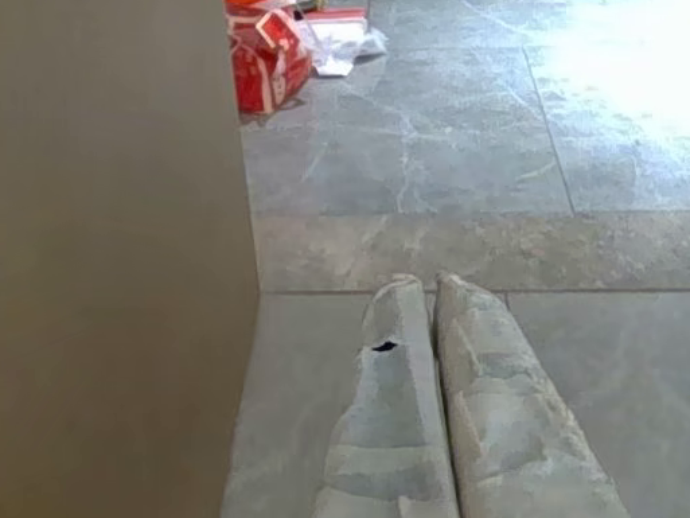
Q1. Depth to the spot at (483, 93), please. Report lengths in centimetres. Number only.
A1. 207.4

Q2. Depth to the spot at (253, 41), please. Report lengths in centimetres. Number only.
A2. 193.1

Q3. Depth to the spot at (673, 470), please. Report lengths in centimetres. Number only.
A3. 110.1

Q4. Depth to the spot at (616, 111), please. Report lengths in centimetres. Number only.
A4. 198.0

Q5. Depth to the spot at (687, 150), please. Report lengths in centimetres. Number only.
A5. 181.2

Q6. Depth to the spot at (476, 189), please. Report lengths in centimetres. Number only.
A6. 171.7

